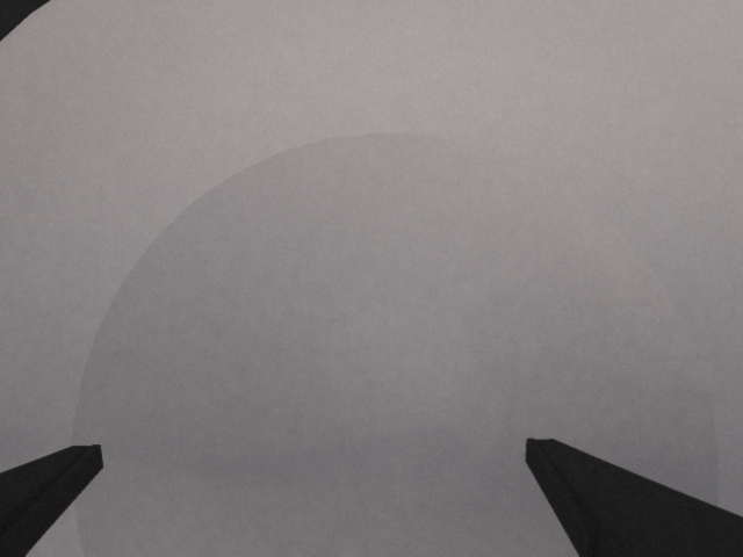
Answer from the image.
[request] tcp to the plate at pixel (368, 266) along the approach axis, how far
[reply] 0.029m
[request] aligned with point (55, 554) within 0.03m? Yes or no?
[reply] no
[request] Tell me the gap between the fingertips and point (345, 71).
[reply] 0.091m
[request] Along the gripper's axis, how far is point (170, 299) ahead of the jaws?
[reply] 0.031m
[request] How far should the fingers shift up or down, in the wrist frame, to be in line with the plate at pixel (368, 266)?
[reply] up by 0.033m
